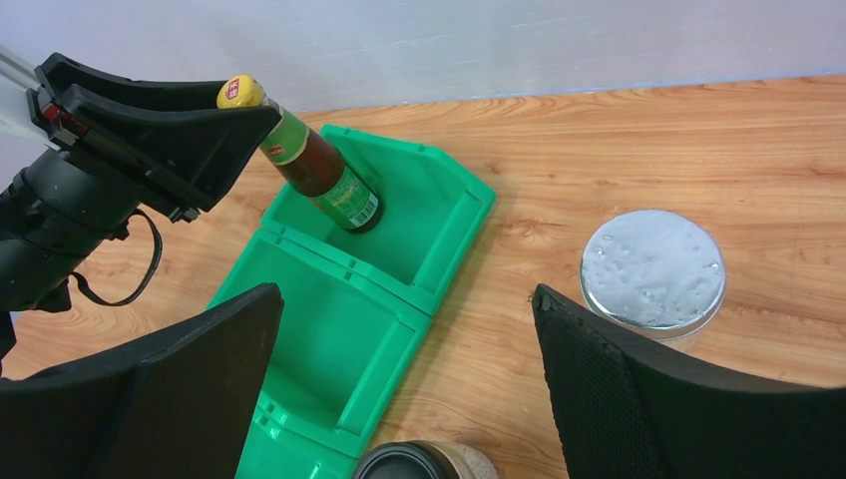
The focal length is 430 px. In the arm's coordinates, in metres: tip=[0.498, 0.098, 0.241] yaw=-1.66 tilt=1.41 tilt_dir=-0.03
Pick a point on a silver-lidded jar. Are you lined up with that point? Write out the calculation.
Silver-lidded jar: pixel (653, 266)
Where the gripper would land if it went straight down: (518, 398)
Error right in the picture ≈ 0.089 m
Error up in the picture ≈ 0.023 m
Picture right, in the arm's axes = (cos(yaw), sin(yaw)) = (cos(-1.66), sin(-1.66)) = (-0.089, -0.996)
Picture up, in the arm's axes = (-sin(yaw), cos(yaw)) = (0.996, -0.089)
Move = error right * picture right + error up * picture up = 0.089 * (-0.089, -0.996) + 0.023 * (0.996, -0.089) = (0.015, -0.091) m
Goal = tip + move = (0.498, 0.098) + (0.015, -0.091) = (0.513, 0.007) m
Length of the move = sqrt(0.015^2 + (-0.091)^2) = 0.092 m
Lined up (within 0.02 m)? 0.092 >= 0.02, so no
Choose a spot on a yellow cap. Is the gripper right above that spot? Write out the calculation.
Yellow cap: pixel (241, 92)
Where the gripper would land if it went straight down: (518, 398)
Error right in the picture ≈ -0.133 m
Error up in the picture ≈ 0.177 m
Picture right, in the arm's axes = (cos(yaw), sin(yaw)) = (cos(-1.66), sin(-1.66)) = (-0.089, -0.996)
Picture up, in the arm's axes = (-sin(yaw), cos(yaw)) = (0.996, -0.089)
Move = error right * picture right + error up * picture up = -0.133 * (-0.089, -0.996) + 0.177 * (0.996, -0.089) = (0.188, 0.117) m
Goal = tip + move = (0.498, 0.098) + (0.188, 0.117) = (0.686, 0.215) m
Length of the move = sqrt(0.188^2 + 0.117^2) = 0.221 m
Lined up (within 0.02 m)? 0.221 >= 0.02, so no
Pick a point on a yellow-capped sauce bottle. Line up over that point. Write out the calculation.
Yellow-capped sauce bottle: pixel (309, 162)
Where the gripper would land if it went straight down: (518, 398)
Error right in the picture ≈ -0.129 m
Error up in the picture ≈ 0.173 m
Picture right, in the arm's axes = (cos(yaw), sin(yaw)) = (cos(-1.66), sin(-1.66)) = (-0.089, -0.996)
Picture up, in the arm's axes = (-sin(yaw), cos(yaw)) = (0.996, -0.089)
Move = error right * picture right + error up * picture up = -0.129 * (-0.089, -0.996) + 0.173 * (0.996, -0.089) = (0.184, 0.113) m
Goal = tip + move = (0.498, 0.098) + (0.184, 0.113) = (0.682, 0.211) m
Length of the move = sqrt(0.184^2 + 0.113^2) = 0.216 m
Lined up before the move (within 0.02 m)? 0.216 >= 0.02, so no
